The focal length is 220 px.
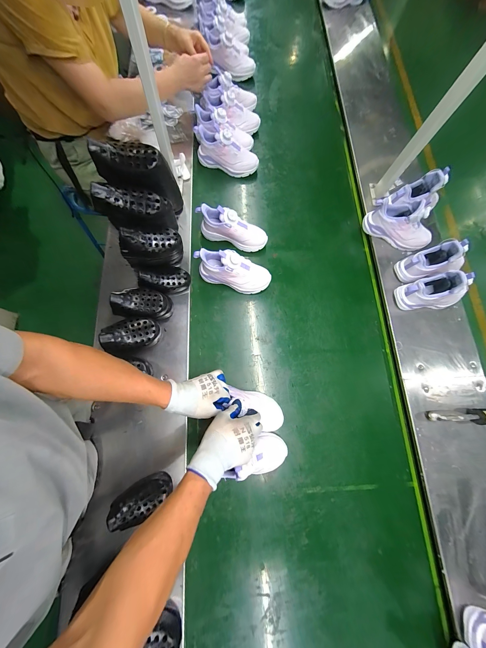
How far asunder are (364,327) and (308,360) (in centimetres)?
20.0

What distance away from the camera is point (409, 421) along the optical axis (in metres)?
0.583

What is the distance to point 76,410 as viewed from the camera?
0.437m

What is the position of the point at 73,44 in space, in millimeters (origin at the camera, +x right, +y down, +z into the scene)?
(-414, -682, 541)

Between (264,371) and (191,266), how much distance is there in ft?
1.210

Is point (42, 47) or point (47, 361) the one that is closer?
point (47, 361)

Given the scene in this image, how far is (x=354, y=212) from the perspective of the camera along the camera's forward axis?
79.4 centimetres

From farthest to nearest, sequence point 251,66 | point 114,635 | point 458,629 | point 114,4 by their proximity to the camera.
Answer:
point 251,66 > point 114,4 > point 458,629 > point 114,635

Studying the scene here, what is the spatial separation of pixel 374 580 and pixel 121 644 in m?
0.588

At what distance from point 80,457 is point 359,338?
676 mm

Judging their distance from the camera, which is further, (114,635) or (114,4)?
(114,4)

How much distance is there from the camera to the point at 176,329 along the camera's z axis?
0.594 metres

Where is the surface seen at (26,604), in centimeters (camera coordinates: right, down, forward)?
(-20.3, 26.3, 20.8)

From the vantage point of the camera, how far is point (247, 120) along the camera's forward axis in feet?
2.651

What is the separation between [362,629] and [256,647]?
0.793 feet

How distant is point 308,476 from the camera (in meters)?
0.549

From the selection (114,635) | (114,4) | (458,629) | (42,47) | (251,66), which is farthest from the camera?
(251,66)

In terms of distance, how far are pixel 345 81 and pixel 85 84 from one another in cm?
103.6

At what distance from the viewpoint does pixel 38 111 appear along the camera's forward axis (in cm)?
71.0

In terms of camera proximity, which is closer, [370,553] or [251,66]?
[370,553]

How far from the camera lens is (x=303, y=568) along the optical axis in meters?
0.508

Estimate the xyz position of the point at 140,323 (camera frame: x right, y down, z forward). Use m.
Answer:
(-0.235, 0.000, 0.506)

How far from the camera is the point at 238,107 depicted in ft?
2.551
